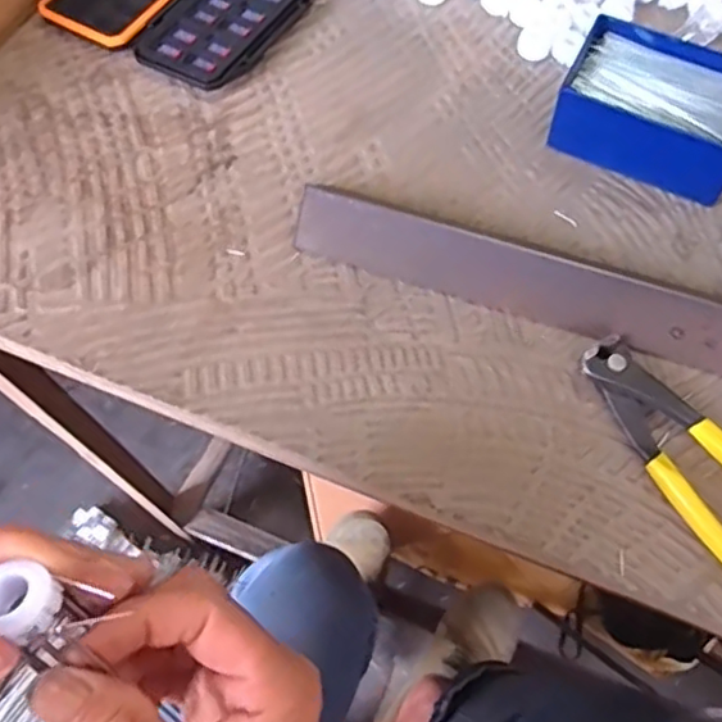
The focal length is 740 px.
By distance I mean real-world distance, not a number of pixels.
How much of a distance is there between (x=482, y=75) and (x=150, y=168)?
0.721 ft

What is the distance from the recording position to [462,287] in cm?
40.0

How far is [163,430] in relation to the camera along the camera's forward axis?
122.7 cm

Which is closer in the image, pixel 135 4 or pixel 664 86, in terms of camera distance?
pixel 664 86

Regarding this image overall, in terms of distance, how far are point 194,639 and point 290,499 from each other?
0.925m

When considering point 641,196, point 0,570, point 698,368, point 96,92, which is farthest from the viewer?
point 96,92

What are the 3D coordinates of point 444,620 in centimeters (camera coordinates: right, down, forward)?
(10.5, 31.6, 90.8)

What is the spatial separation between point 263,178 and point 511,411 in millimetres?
204

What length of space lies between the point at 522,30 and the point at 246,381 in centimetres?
30.8

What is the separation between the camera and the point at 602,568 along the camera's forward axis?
335mm

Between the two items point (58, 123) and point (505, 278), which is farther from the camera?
point (58, 123)

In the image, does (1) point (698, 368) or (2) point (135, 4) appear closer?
(1) point (698, 368)

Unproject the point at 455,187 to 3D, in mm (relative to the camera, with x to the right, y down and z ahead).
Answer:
(58, -104, 440)

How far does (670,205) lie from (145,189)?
0.311 meters

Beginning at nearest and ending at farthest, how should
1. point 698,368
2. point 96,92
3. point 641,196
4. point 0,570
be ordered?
point 0,570 < point 698,368 < point 641,196 < point 96,92

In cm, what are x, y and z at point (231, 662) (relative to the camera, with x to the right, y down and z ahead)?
(-3.9, 9.3, 23.6)

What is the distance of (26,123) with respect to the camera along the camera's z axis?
18.63 inches

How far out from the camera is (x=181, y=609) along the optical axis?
0.234 m

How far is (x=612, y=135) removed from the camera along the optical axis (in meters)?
0.422

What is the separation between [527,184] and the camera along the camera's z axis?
439 millimetres

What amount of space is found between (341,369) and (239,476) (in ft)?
2.692

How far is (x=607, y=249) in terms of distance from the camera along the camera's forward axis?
0.416m

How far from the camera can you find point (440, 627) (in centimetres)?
90.7
